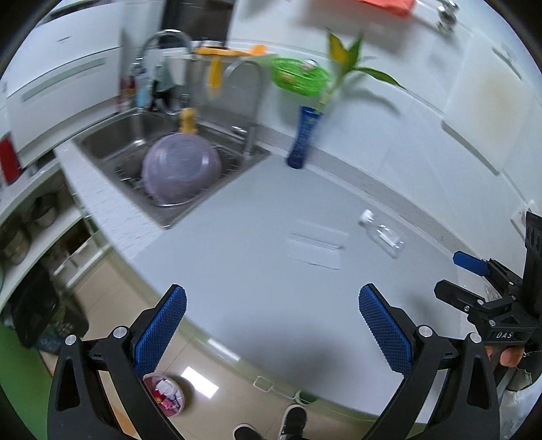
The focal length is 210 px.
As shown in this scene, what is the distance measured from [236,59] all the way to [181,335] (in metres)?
1.170

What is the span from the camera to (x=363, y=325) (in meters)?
0.310

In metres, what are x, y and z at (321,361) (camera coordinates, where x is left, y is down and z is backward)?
(-0.071, 0.195, -0.259)

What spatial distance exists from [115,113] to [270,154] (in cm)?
81.3

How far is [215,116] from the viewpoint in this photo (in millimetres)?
672

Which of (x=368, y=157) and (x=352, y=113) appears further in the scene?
(x=368, y=157)

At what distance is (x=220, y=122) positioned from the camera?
68.0 cm

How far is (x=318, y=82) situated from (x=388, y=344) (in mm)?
522

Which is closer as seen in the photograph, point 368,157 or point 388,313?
point 388,313

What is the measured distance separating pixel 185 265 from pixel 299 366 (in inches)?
9.27

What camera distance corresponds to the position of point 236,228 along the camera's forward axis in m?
0.391

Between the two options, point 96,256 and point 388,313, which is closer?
point 388,313

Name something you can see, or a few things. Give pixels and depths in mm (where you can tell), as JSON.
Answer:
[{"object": "floor bin", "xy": [165, 395]}, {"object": "desk", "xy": [257, 278], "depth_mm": 333}]

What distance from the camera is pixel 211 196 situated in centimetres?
43.2

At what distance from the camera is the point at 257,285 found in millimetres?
324

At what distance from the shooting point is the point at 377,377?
0.246 meters

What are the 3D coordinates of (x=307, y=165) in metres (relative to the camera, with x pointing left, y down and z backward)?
(-0.104, -0.196, -0.611)

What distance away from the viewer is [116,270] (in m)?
1.029
